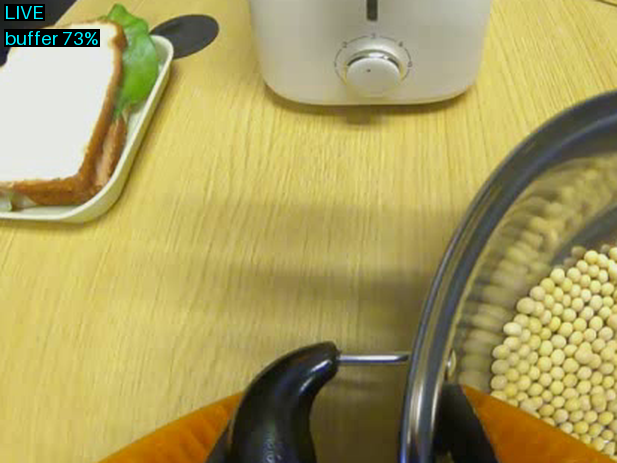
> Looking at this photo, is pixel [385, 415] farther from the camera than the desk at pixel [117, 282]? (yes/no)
no
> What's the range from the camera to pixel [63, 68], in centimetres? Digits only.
22.9
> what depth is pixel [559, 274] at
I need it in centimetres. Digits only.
17.1
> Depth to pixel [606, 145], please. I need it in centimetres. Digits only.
13.9
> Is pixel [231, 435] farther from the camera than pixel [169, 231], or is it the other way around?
pixel [169, 231]
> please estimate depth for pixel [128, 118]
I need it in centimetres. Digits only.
23.8
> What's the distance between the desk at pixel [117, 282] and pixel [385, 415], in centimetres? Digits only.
13.0
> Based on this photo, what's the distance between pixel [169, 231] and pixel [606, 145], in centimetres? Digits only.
18.5
